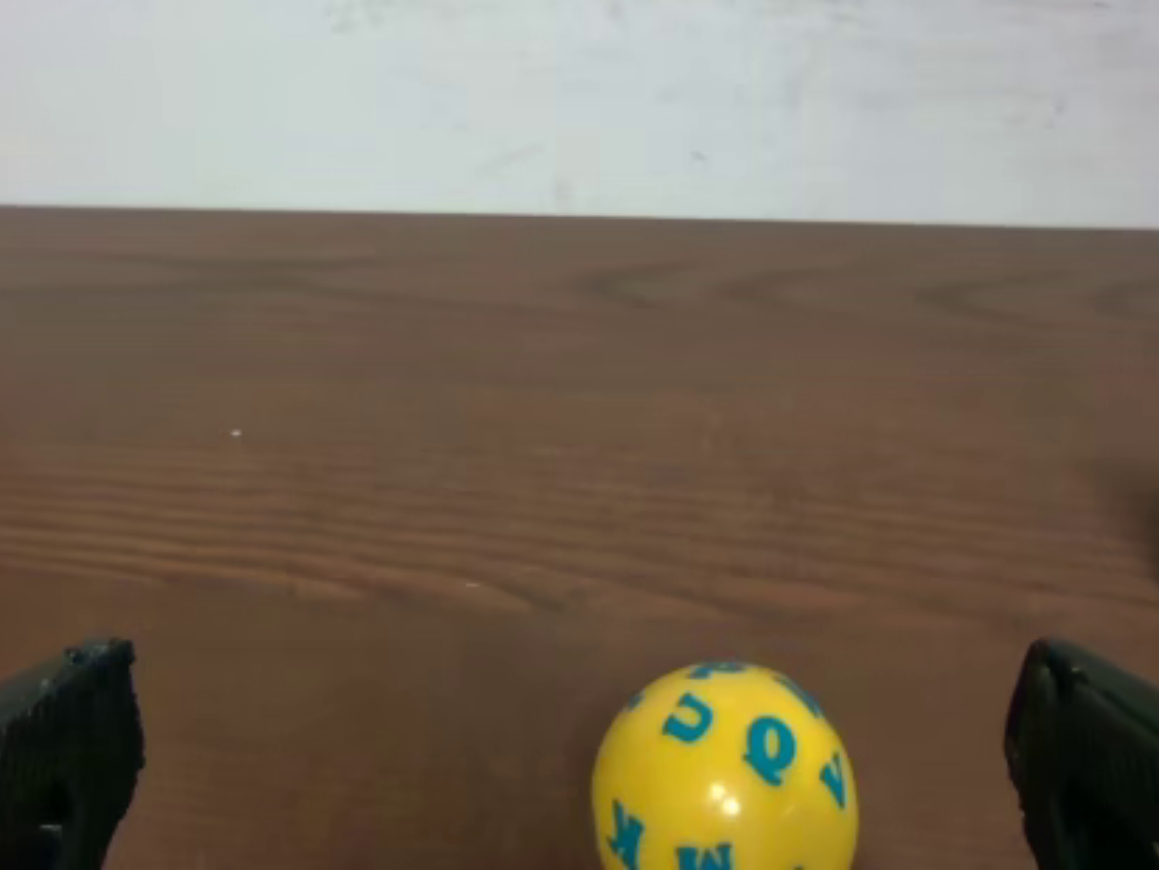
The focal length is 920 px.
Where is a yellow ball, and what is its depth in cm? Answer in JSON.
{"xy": [719, 770], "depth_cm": 20.2}
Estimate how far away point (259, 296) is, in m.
0.530
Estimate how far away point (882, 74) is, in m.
0.544
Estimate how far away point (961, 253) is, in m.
0.559
